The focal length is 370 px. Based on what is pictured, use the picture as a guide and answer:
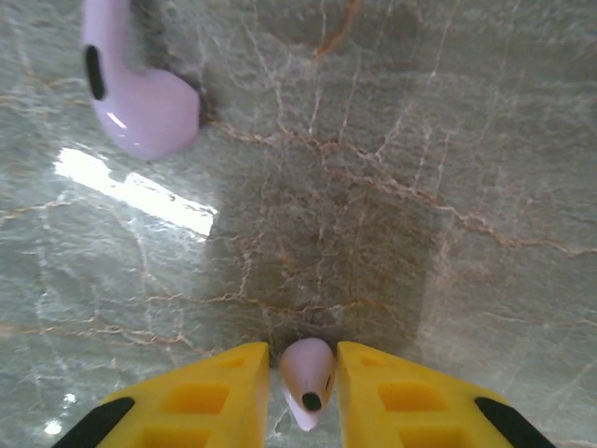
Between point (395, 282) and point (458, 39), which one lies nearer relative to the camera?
point (458, 39)

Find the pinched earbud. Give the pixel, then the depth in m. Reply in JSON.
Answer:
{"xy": [309, 383], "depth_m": 0.079}

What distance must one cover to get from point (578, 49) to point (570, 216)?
0.103ft

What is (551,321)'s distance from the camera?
84mm

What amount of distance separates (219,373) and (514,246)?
6.7 cm

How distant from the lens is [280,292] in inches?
3.39

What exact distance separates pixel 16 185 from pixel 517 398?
13.2 centimetres

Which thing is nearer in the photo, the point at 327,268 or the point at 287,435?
the point at 327,268

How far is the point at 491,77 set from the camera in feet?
0.208

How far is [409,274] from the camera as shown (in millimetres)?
82

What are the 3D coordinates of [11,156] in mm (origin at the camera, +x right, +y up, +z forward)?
(-61, 14, 76)

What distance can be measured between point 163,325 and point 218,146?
5.0 cm

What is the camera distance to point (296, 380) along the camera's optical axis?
81mm

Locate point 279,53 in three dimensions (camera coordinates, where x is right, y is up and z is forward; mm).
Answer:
(-4, 30, 64)

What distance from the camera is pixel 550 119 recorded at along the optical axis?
0.215 ft

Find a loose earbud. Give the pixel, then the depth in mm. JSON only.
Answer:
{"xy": [141, 93], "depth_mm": 58}

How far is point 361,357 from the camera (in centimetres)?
8.0

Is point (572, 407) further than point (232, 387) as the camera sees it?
Yes

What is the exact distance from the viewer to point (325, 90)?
0.217 feet
